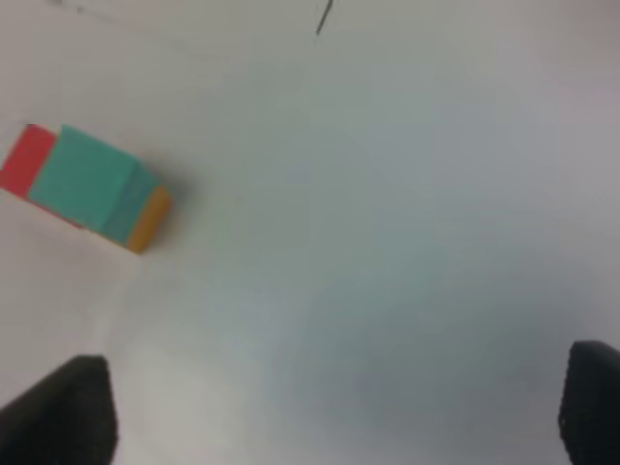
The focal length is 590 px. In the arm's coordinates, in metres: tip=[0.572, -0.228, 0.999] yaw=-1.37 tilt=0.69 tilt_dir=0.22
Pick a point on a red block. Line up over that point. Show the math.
Red block: at (26, 159)
Where the gripper would land: (306, 402)
Offset right in the image ≈ -0.157 m
Offset up in the image ≈ 0.130 m
Image right, in the arm's axes = (cos(yaw), sin(yaw)) = (cos(-1.37), sin(-1.37)) = (0.199, -0.980)
Image up, in the arm's axes = (-sin(yaw), cos(yaw)) = (0.980, 0.199)
Move = offset right × image right + offset up × image up = -0.157 × (0.199, -0.980) + 0.130 × (0.980, 0.199) = (0.096, 0.180) m
Target = tip + move = (0.572, -0.228) + (0.096, 0.180) = (0.668, -0.048) m
Length of the move = √(0.096² + 0.180²) = 0.204 m
Lined up to begin with (within 0.02 m)? 0.204 ≥ 0.02, so no
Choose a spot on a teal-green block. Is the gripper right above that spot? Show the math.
Teal-green block: at (80, 183)
Where the gripper would land: (306, 402)
Offset right in the image ≈ -0.114 m
Offset up in the image ≈ 0.104 m
Image right, in the arm's axes = (cos(yaw), sin(yaw)) = (cos(-1.37), sin(-1.37)) = (0.199, -0.980)
Image up, in the arm's axes = (-sin(yaw), cos(yaw)) = (0.980, 0.199)
Move = offset right × image right + offset up × image up = -0.114 × (0.199, -0.980) + 0.104 × (0.980, 0.199) = (0.079, 0.132) m
Target = tip + move = (0.572, -0.228) + (0.079, 0.132) = (0.651, -0.096) m
Length of the move = √(0.079² + 0.132²) = 0.154 m
Lined up (within 0.02 m)? 0.154 ≥ 0.02, so no
